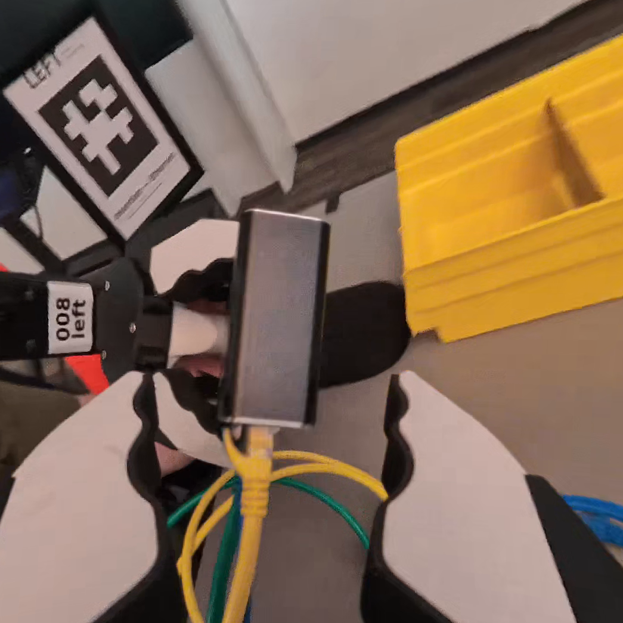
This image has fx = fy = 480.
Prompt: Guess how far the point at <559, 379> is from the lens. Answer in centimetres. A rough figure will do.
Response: 37

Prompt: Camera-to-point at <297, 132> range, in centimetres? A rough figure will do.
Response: 296

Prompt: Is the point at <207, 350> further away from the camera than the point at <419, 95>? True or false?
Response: false

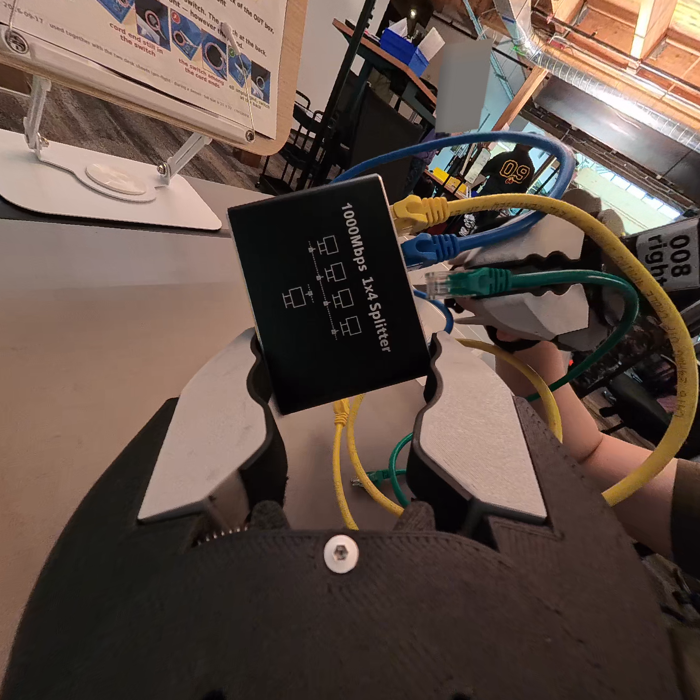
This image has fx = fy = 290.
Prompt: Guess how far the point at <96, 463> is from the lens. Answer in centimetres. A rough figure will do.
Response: 19

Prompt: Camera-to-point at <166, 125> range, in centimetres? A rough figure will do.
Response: 250

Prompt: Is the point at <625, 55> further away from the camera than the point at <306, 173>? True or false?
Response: true

